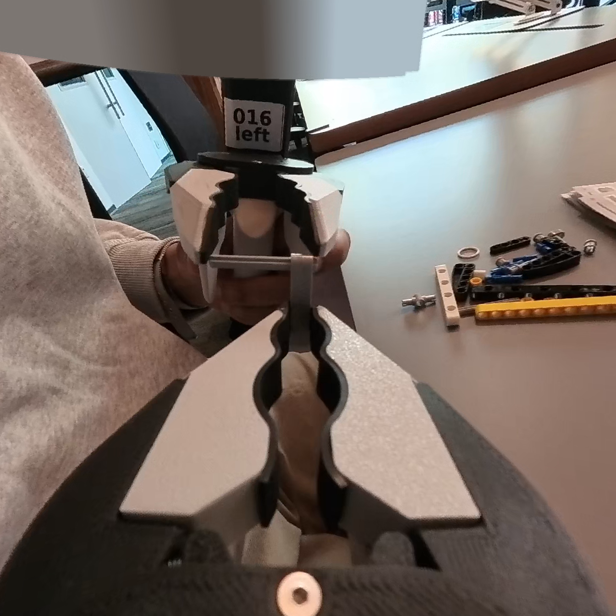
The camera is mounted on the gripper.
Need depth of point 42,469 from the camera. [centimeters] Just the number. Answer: 15.4
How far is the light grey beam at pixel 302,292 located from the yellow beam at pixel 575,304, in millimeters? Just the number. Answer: 185
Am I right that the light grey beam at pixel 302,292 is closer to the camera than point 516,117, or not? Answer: yes
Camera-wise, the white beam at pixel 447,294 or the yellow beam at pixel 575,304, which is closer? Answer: yellow beam
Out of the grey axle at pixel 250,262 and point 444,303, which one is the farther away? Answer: point 444,303
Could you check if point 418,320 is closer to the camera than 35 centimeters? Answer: yes
